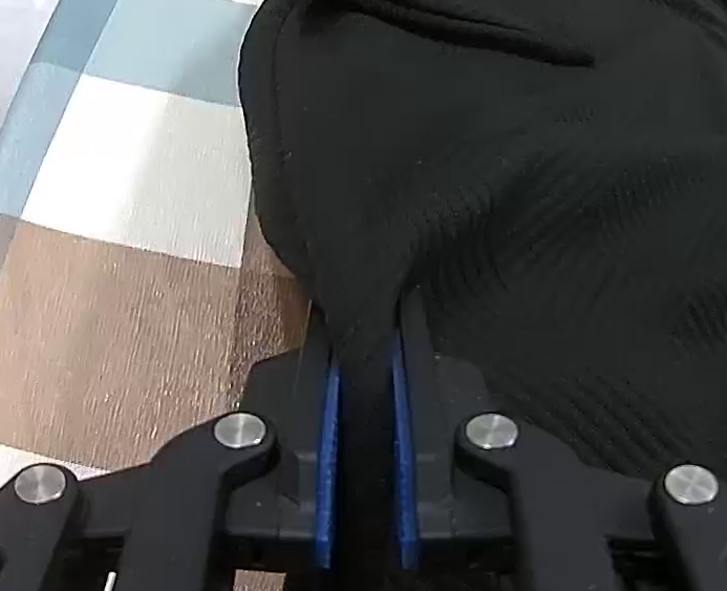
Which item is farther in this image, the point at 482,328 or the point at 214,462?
the point at 482,328

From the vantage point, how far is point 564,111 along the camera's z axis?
26.8cm

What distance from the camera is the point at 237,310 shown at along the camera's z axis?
0.193m

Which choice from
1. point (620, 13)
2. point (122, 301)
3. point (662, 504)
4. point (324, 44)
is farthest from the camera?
point (620, 13)

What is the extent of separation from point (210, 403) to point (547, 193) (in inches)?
5.53

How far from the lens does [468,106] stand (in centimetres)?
24.9

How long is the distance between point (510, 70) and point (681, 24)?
200 millimetres

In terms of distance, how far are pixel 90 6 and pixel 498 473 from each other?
0.254 metres

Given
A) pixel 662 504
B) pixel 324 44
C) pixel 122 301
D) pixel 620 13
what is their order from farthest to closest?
pixel 620 13
pixel 324 44
pixel 122 301
pixel 662 504

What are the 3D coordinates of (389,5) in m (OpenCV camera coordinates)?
(0.012, -0.128, 0.268)

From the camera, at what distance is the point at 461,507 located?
3.03 inches

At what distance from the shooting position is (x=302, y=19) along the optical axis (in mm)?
243

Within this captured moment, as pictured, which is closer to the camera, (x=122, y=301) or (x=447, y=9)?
(x=122, y=301)

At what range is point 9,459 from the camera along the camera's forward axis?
0.144 m

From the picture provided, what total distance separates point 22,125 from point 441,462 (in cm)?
19.1

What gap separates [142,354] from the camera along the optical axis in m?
0.174

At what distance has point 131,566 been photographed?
63 mm

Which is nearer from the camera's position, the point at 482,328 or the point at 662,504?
the point at 662,504

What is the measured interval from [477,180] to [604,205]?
6.1cm

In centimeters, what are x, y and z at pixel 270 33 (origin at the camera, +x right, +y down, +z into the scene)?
(-3.6, -9.8, 22.9)

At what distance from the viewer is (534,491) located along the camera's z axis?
0.074 m

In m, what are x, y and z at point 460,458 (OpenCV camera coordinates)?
(0.013, 0.022, 0.085)

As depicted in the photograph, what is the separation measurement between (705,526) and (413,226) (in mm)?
145
